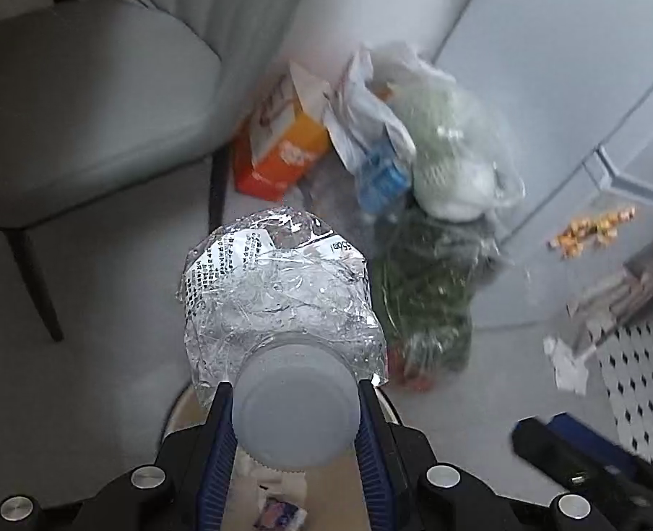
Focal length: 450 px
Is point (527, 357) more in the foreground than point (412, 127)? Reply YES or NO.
NO
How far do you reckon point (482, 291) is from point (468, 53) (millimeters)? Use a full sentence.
distance from point (482, 291) to point (468, 53) is roughly 512 mm
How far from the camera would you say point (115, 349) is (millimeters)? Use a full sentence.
In this image, the depth of point (115, 349) is roughly 757 mm.
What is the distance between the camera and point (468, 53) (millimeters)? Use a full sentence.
The depth of point (468, 53) is 861 mm.
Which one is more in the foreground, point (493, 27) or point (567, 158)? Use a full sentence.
Comparing point (493, 27) with point (567, 158), the nearer to the camera is point (567, 158).
